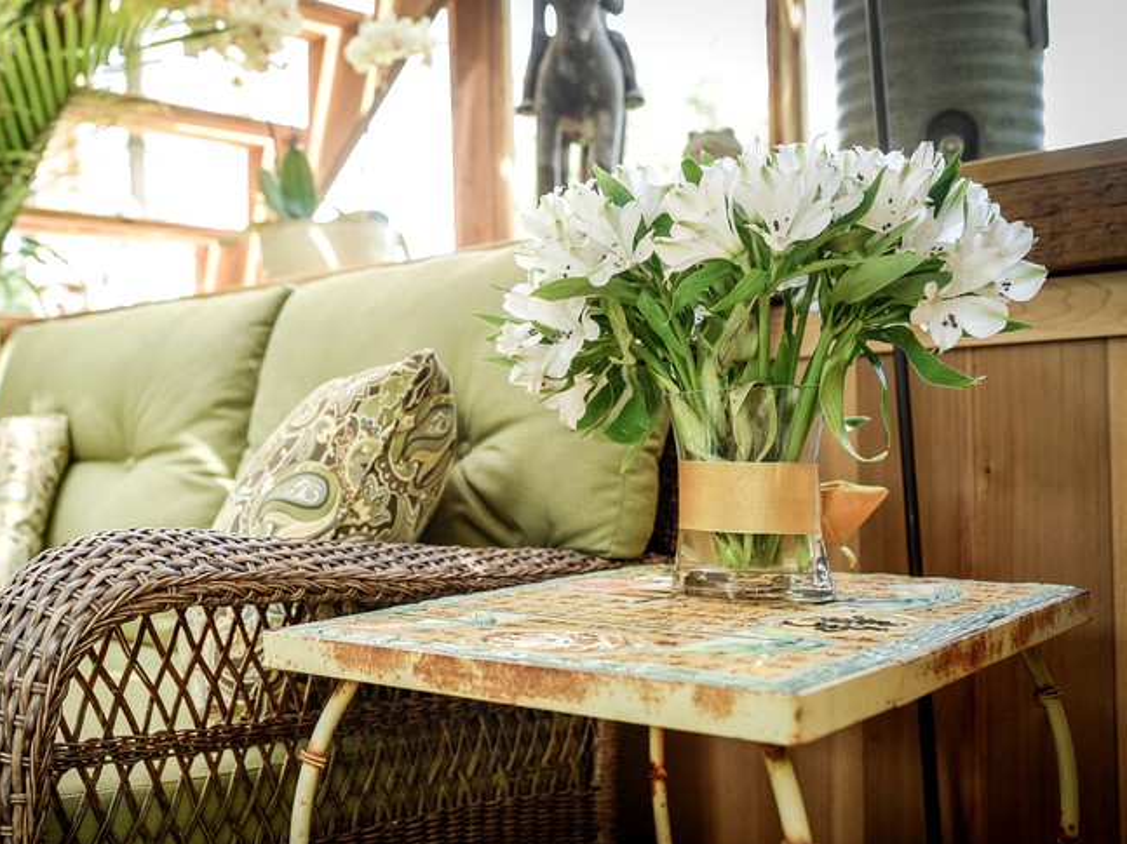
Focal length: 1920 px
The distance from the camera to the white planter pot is 271 cm.
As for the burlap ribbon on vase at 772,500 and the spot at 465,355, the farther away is the spot at 465,355.
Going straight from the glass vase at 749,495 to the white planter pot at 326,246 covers 133 cm.
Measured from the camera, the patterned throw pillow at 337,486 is 179 cm away.
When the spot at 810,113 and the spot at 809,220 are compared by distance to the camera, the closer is the spot at 809,220.
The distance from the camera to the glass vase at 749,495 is 149 cm.
